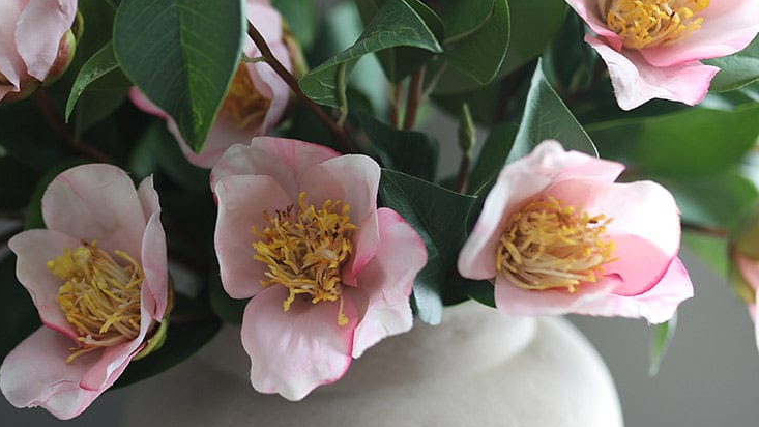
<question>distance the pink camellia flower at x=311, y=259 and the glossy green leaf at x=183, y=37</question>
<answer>8.3 cm.</answer>
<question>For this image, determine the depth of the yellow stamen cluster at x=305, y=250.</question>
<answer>54.7 cm.</answer>
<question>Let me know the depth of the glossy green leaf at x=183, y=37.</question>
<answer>50.4 cm.</answer>
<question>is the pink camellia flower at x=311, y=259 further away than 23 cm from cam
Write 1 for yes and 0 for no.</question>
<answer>1</answer>
